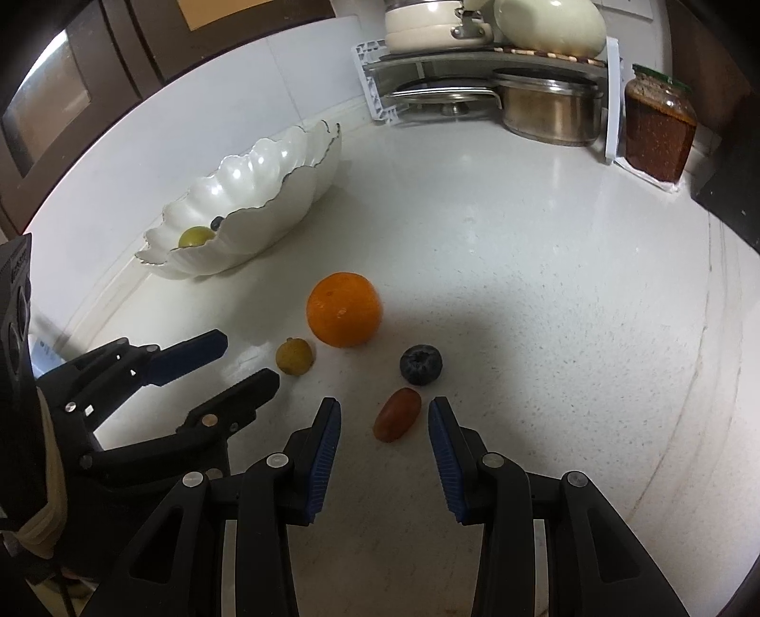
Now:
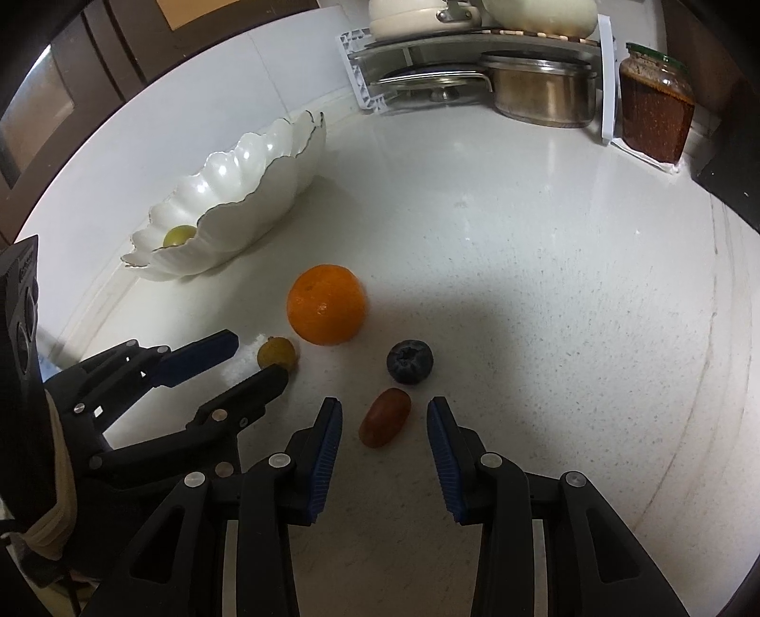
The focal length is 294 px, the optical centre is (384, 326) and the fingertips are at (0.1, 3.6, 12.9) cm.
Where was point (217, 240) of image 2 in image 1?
[234, 243]
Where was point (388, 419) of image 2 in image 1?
[400, 417]
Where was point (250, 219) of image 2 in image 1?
[268, 224]
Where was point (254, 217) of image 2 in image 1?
[272, 223]
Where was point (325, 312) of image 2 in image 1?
[344, 316]
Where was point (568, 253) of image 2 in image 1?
[568, 269]
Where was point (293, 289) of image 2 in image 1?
[313, 294]
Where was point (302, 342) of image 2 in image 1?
[319, 344]
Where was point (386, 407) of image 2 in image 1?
[398, 406]
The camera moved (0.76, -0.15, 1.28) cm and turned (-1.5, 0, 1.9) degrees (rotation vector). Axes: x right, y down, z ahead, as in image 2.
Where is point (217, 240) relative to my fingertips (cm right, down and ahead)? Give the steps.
Match in image 1: (234, 243)
Lens distortion: too large to triangulate
Estimated depth ≈ 20.5 cm
Right of the camera ≈ -13.7 cm
Down from the camera ≈ -7.0 cm
From the fingertips = (right, down, depth) - fingertips = (-13.7, -7.0, 20.5) - (0.1, 3.6, 12.9) = (-13.8, -10.6, 7.6) cm
Between the fingers? no
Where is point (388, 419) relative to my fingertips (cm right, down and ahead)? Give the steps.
Match in image 1: (400, 417)
Lens distortion: small
Without the rotation = (400, 417) rotated by (1.5, 0, -1.9) degrees = (403, 408)
Shift in x = 403 - 388 = 15 px
Pixels from centre = 403 - 384 = 19 px
Depth = (focal length · move right - pixels from centre · move ahead) / shift = (294 · 0.76 - 19 · 1.28) / 15 = (223.44 - 24.32) / 15 = 199.12 / 15 = 13.3 cm
Right of the camera ≈ 0.2 cm
Down from the camera ≈ 4.4 cm
From the fingertips = (right, down, depth) - fingertips = (0.2, 4.4, 13.3) - (0.1, 3.6, 12.9) = (0.1, 0.8, 0.4) cm
Between the fingers? yes
